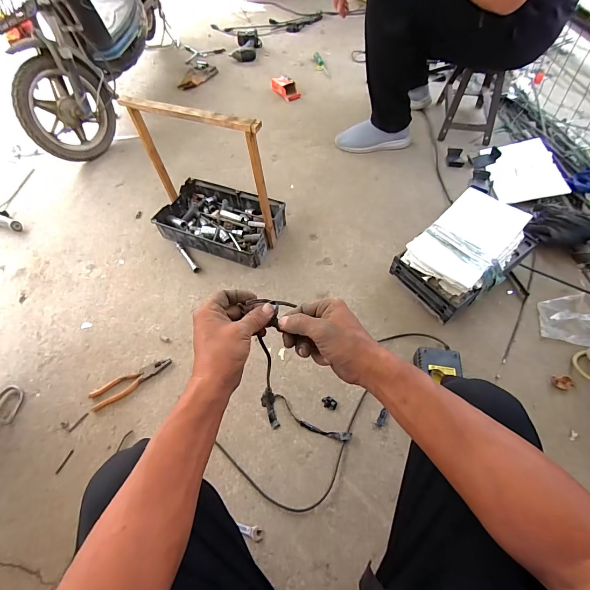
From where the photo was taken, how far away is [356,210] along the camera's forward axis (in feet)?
3.249

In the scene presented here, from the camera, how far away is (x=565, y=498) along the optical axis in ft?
0.885

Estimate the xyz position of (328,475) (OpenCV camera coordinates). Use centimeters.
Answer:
(6.7, 35.8, 63.6)

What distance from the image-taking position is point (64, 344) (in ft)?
2.623

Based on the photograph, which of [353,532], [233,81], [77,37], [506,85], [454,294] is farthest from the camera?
[233,81]

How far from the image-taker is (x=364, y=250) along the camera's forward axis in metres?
0.918

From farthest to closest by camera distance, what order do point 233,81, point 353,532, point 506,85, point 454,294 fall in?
1. point 233,81
2. point 506,85
3. point 454,294
4. point 353,532

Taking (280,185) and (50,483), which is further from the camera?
(280,185)

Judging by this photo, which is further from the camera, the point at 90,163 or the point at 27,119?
the point at 90,163

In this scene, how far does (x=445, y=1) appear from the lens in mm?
763

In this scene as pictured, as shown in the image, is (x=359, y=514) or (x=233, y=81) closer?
(x=359, y=514)

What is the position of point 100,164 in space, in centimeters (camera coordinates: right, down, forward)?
(-71.3, -47.7, 117.3)

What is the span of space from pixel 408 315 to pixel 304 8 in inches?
71.61

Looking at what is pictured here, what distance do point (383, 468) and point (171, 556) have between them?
0.474 m

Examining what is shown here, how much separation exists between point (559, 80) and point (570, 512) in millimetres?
1330

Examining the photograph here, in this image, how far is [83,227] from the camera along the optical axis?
3.295 feet

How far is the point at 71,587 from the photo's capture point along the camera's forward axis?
0.253 meters

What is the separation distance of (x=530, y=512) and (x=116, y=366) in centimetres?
79.7

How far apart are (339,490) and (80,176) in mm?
1278

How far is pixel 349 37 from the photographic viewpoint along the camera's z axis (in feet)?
5.059

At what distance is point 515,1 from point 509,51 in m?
0.109

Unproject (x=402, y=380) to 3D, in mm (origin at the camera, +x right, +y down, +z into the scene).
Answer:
(113, 89, 334)

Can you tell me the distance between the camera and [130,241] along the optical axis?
3.196 feet
